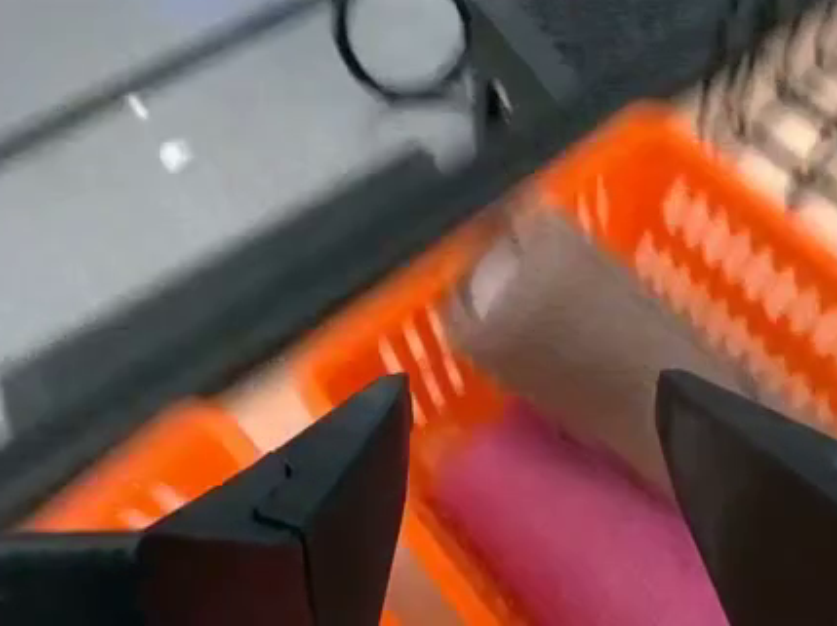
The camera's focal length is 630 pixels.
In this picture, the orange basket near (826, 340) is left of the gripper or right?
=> right
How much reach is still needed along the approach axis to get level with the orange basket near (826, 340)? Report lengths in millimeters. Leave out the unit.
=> 49
